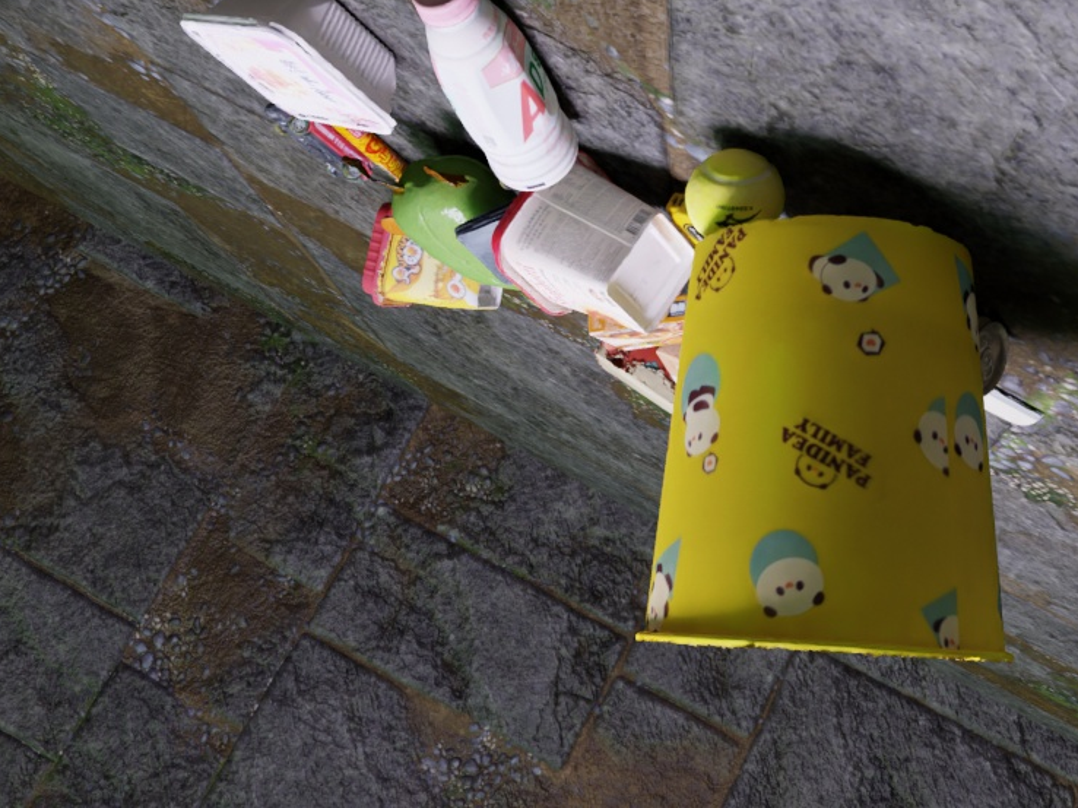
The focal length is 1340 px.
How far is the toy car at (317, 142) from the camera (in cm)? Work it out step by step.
Endpoints: (263, 110), (372, 181)
Actual size ~ 12.9 cm
Size in the image = sqrt((372 - 263)**2 + (181 - 110)**2) = 130 px
Depth = focal length * actual size / size in the image = 1340 * 12.9 / 130 = 133.0 cm
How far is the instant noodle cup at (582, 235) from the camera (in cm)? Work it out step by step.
Endpoints: (509, 206), (675, 300)
Actual size ~ 14.9 cm
Size in the image = sqrt((675 - 509)**2 + (300 - 206)**2) = 191 px
Depth = focal length * actual size / size in the image = 1340 * 14.9 / 191 = 104.5 cm
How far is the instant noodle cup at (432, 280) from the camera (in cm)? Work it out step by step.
Endpoints: (376, 213), (500, 305)
Actual size ~ 16.2 cm
Size in the image = sqrt((500 - 376)**2 + (305 - 213)**2) = 154 px
Depth = focal length * actual size / size in the image = 1340 * 16.2 / 154 = 141.0 cm
